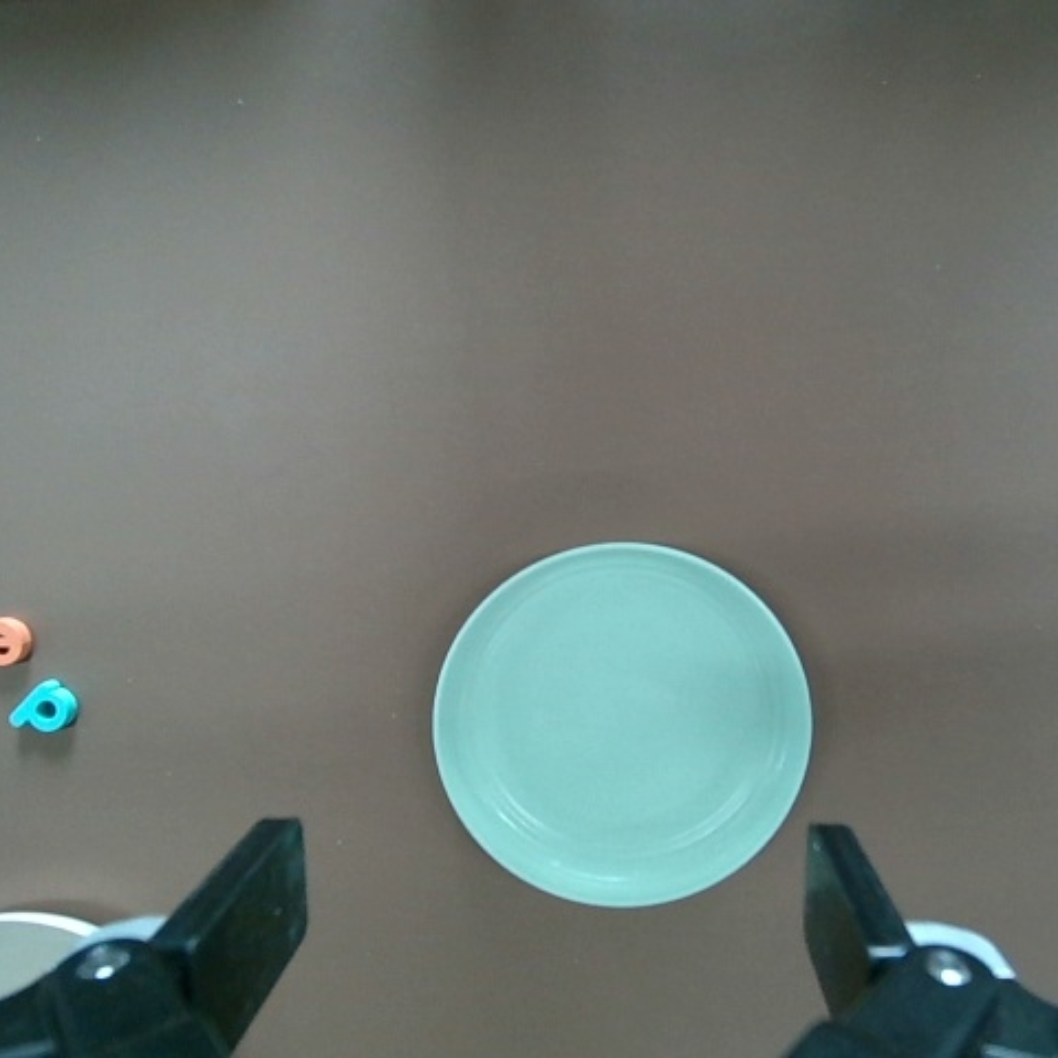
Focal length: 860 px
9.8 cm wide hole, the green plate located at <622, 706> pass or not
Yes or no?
no
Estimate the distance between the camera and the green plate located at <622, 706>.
~46.8 cm
